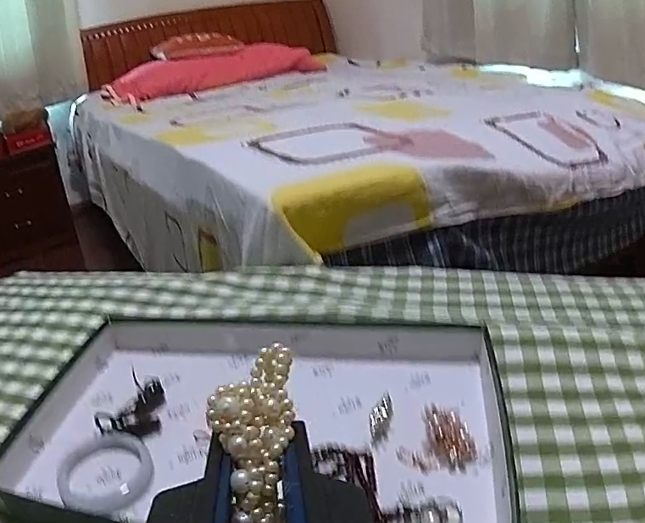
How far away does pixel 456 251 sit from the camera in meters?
0.730

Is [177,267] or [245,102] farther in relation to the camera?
[245,102]

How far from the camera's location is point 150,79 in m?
2.050

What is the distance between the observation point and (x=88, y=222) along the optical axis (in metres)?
2.363

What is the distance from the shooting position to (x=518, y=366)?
1.300 feet

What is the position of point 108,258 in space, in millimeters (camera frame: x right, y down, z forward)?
(-859, -23, 1973)

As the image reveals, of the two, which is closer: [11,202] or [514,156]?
[514,156]

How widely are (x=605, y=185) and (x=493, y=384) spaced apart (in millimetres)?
787

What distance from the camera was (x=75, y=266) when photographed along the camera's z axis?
1945mm

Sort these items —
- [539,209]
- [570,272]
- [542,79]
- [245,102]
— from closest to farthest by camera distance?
[539,209], [570,272], [245,102], [542,79]

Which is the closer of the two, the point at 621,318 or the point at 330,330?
the point at 330,330

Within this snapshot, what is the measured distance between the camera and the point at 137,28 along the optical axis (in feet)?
7.569

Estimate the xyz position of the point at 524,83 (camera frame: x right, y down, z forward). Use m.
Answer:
(0.691, -0.609, 1.597)

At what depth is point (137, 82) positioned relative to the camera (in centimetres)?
205.2

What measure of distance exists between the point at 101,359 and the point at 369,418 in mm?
245

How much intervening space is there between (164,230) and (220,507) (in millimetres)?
1010

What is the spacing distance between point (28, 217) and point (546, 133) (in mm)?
2016

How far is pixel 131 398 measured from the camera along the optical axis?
15.39 inches

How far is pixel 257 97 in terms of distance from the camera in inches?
62.12

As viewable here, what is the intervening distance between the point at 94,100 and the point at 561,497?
2.369m

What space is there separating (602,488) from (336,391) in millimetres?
210

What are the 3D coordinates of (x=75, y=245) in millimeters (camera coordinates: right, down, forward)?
(-1103, -89, 2152)

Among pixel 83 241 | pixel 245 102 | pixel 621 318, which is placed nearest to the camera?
pixel 621 318
